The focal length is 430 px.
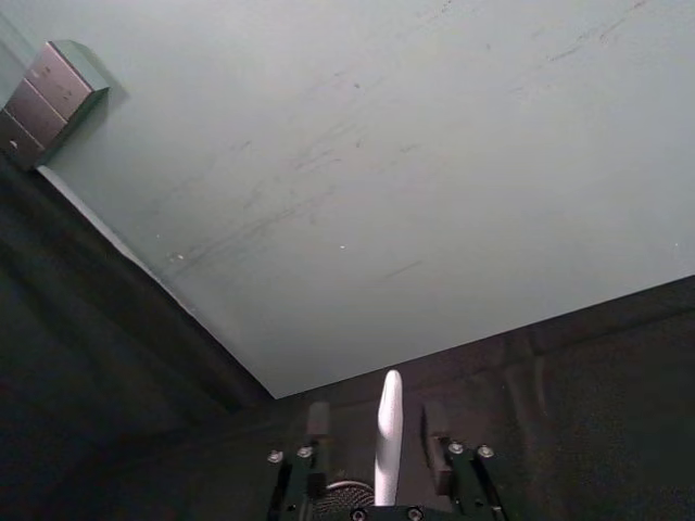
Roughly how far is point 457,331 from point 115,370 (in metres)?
0.695

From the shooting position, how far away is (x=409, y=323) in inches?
32.48

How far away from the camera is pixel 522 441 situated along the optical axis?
0.313 meters

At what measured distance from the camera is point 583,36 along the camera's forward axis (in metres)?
0.513

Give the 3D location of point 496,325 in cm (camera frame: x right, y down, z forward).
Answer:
(27.4, 11.7, 77.9)

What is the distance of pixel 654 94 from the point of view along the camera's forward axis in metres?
0.528

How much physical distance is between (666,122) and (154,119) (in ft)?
2.462

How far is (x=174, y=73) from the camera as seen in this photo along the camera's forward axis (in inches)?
25.89

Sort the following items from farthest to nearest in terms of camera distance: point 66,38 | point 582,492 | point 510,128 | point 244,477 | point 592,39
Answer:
point 66,38
point 510,128
point 592,39
point 244,477
point 582,492

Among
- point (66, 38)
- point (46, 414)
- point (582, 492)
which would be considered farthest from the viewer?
point (46, 414)

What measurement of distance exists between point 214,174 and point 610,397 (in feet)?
2.156

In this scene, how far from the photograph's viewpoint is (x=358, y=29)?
56.6 centimetres

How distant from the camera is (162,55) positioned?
2.120 feet

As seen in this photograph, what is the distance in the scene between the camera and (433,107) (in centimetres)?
59.8

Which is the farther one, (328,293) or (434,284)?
(328,293)

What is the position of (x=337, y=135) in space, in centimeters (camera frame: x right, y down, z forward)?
(-1.5, -19.2, 65.2)

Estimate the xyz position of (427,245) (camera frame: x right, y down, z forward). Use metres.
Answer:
(0.136, -0.026, 0.722)

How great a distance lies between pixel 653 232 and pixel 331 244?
1.636 ft

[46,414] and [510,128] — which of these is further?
[46,414]

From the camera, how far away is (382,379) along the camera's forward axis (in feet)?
1.502

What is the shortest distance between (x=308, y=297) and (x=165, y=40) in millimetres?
498

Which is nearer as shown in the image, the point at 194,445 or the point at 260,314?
the point at 194,445

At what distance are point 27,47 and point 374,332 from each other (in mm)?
773
